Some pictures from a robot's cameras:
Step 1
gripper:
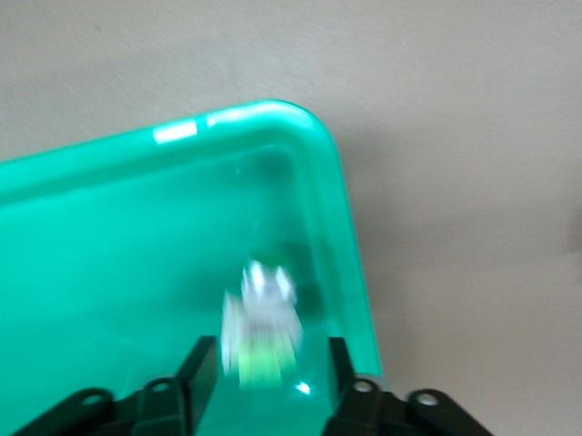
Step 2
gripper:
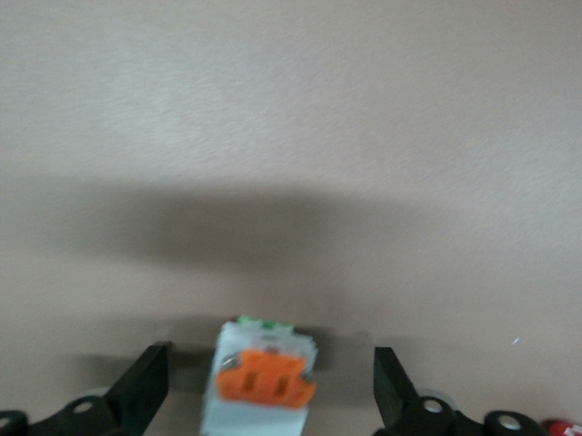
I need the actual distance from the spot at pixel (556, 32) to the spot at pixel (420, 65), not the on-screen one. About 7 centimetres
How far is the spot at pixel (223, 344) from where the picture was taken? About 14 centimetres
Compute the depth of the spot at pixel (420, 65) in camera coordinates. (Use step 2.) About 15 centimetres
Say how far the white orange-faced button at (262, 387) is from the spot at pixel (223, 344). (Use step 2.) About 2 centimetres
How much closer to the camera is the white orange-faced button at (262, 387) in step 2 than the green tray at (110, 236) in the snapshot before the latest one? 9 centimetres
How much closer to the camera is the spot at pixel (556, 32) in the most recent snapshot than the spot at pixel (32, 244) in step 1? 6 centimetres
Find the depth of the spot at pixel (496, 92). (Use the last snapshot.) About 16 centimetres
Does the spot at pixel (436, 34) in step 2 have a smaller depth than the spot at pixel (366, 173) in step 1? Yes
